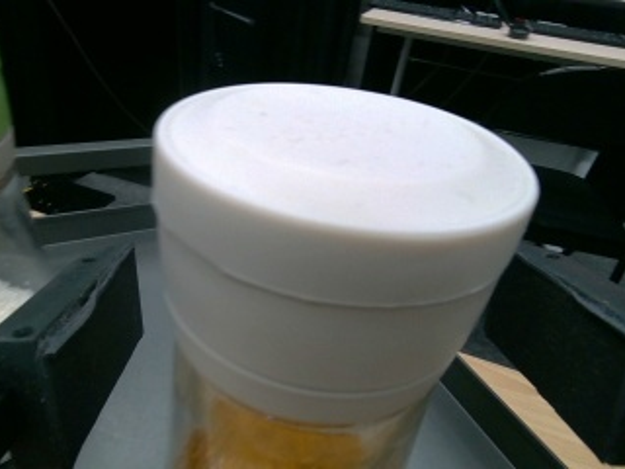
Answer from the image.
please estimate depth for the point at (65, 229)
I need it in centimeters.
30.2 cm

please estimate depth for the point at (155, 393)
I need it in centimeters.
22.1 cm

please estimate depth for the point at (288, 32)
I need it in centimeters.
199.0 cm

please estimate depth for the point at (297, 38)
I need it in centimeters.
203.0 cm

